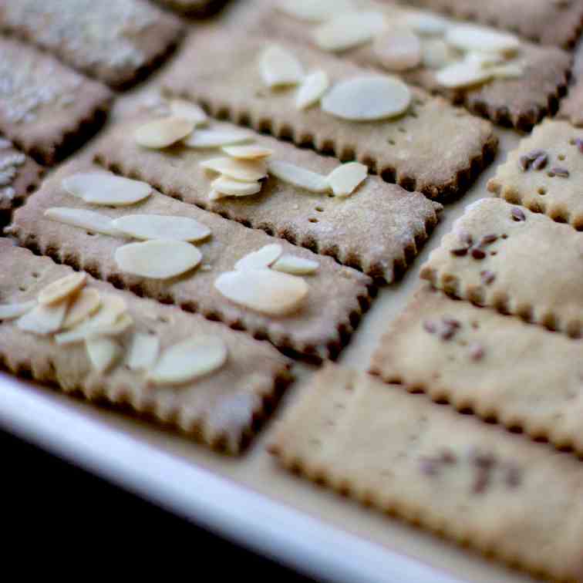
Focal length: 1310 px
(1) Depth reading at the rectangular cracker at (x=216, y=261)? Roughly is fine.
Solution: 23 cm
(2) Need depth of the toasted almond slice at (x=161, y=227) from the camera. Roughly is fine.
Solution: 24 cm
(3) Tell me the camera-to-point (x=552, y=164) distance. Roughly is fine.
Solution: 25 cm
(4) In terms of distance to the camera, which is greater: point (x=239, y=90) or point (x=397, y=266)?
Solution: point (x=239, y=90)
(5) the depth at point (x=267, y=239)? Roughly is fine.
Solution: 24 cm
